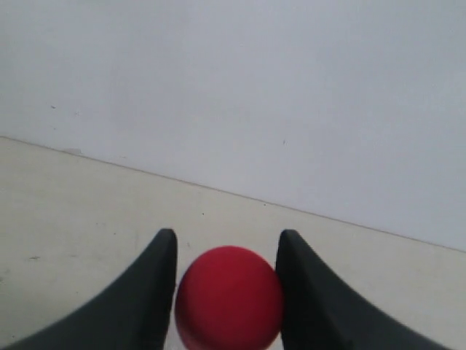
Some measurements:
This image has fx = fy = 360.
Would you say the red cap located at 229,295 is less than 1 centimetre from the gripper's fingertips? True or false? False
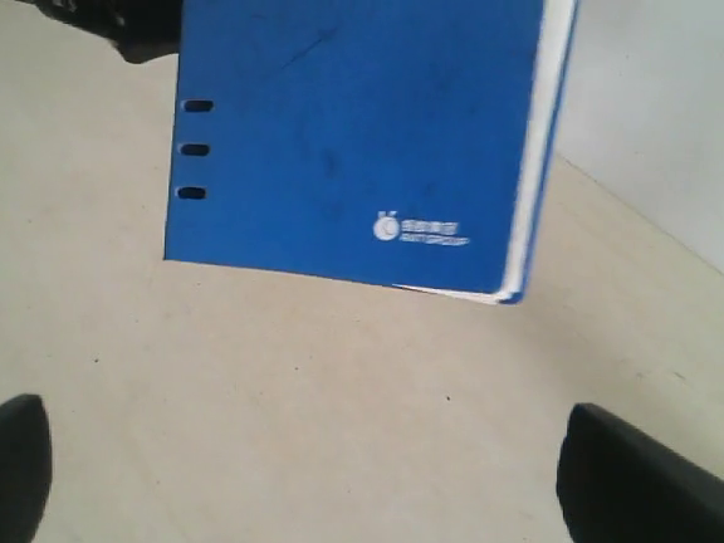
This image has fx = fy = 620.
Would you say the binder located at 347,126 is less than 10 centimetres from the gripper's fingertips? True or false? True
